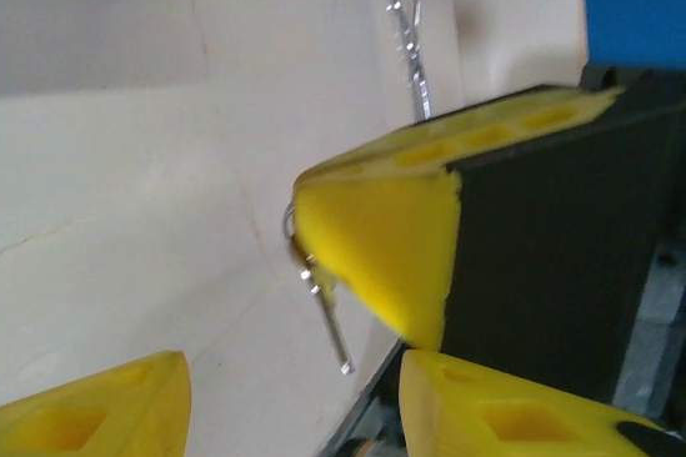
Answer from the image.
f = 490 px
**To get my fingers lined up with the thin grey key seen at (x=330, y=325), which way and how far do I move sideways? Answer in a sentence.**
The off-center distance of the thin grey key seen at (x=330, y=325) from the gripper centerline is 19 mm to the right.

**How far does the hand need to go straight ahead to be even with the thin grey key seen at (x=330, y=325)? Answer in a sentence.**
Moving straight along its axis, the tool tip reaches the level of the thin grey key seen at (x=330, y=325) after 123 mm.

